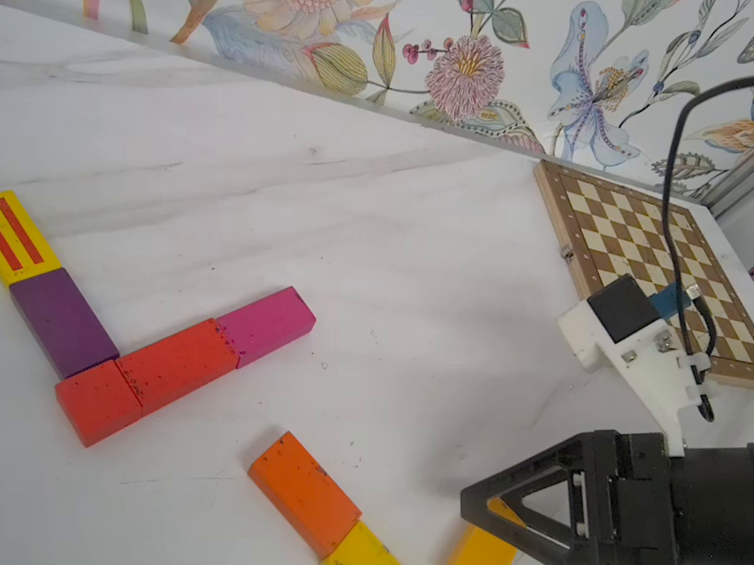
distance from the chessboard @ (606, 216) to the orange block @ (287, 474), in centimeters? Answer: ~46.4 centimeters
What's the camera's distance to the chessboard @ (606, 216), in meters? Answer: ~0.549 meters
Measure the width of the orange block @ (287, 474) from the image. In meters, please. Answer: ~0.030 meters
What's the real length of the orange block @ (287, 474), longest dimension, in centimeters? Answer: ~5.9 centimeters
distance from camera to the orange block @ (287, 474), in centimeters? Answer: ~26.9 centimeters
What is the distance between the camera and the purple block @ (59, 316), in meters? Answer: ~0.264 meters
